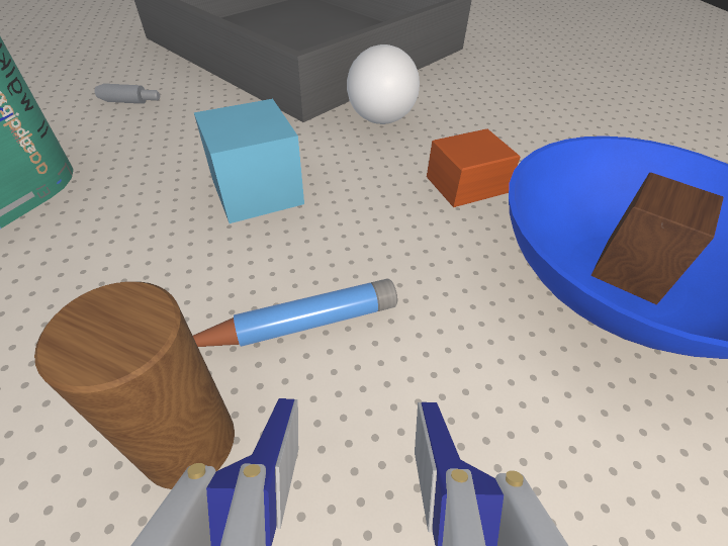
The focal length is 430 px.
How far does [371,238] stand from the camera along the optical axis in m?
0.259

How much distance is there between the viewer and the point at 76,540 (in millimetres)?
150

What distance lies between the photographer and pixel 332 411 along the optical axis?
0.605ft

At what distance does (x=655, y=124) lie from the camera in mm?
363

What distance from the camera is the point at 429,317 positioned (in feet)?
0.720

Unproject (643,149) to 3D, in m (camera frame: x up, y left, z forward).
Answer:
(0.074, -0.168, 0.258)

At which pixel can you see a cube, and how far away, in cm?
(252, 159), 24.1 cm

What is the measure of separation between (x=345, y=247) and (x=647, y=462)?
0.175 meters

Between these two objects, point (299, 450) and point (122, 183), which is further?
point (122, 183)

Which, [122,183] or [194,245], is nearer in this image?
[194,245]

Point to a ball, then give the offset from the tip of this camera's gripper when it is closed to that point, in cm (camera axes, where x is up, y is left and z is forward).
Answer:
(382,84), offset (19.3, -1.6, 14.9)

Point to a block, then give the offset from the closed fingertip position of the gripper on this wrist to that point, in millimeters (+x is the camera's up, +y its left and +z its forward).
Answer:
[658, 237], offset (74, -141, 42)

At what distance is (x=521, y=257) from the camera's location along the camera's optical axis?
0.823ft

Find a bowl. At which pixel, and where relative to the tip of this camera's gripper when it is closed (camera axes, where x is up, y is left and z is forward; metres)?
[582,219], offset (0.090, -0.138, 0.105)

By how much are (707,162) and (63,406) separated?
35.2 cm

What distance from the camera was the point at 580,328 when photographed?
0.714 ft

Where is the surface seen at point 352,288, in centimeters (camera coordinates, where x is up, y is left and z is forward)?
(-0.8, 0.6, 21.2)

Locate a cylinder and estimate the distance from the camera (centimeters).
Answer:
(138, 378), 10.8 centimeters

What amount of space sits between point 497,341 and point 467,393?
3.4 cm

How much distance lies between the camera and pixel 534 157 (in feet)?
0.796

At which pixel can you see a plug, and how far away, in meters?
(125, 93), 0.353 meters

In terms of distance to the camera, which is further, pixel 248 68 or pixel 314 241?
pixel 248 68

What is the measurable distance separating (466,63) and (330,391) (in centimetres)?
38.7
